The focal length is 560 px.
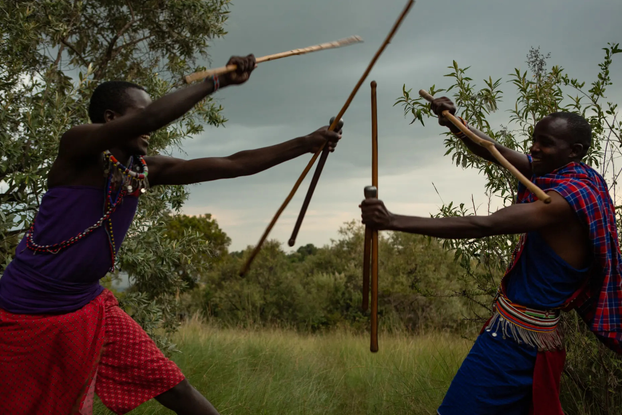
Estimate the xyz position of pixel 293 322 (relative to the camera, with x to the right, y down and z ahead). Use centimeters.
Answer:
(-37, 248, 1218)

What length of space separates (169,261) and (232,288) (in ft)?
30.8

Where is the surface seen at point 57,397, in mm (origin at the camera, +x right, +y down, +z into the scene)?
(-1181, 882, 2626)

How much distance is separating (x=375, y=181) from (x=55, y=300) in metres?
1.54

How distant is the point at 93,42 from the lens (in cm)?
658

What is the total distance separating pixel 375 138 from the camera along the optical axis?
8.73ft

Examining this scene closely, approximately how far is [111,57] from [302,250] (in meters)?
15.3

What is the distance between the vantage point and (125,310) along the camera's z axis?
20.6 feet

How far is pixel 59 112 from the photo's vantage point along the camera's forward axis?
4372mm

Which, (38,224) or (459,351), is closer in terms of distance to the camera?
(38,224)

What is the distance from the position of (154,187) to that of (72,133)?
2787 millimetres

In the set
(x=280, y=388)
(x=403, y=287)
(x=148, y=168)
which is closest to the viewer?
(x=148, y=168)

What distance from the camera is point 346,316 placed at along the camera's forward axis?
42.3 ft

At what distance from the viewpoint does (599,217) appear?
2.48m

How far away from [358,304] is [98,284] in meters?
10.4

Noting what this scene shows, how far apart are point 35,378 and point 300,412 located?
2205mm

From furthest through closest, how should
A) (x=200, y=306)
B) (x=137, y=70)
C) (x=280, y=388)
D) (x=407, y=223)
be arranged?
(x=200, y=306)
(x=137, y=70)
(x=280, y=388)
(x=407, y=223)

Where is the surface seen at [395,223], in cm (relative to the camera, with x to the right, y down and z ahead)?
(33, 6, 221)

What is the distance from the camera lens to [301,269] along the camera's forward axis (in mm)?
14943

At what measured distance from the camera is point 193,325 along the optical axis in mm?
7999

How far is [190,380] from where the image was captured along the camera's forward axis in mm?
4973

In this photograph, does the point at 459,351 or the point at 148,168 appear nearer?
the point at 148,168

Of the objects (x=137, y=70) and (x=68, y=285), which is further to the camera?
(x=137, y=70)
